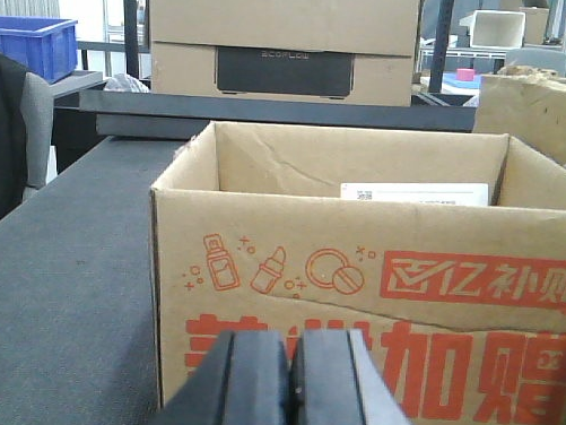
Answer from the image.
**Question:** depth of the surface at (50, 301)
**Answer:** Approx. 46.8 centimetres

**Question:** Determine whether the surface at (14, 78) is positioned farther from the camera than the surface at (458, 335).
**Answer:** Yes

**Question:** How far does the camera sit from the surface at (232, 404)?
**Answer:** Approx. 8.1 centimetres

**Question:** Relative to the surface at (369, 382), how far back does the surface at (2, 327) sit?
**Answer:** Approx. 34.0 centimetres

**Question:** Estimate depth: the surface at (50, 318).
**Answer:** Approx. 44.4 centimetres

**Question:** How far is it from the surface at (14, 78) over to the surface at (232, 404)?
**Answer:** Approx. 112.2 centimetres

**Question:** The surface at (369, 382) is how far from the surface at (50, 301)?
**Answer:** Approx. 43.7 centimetres

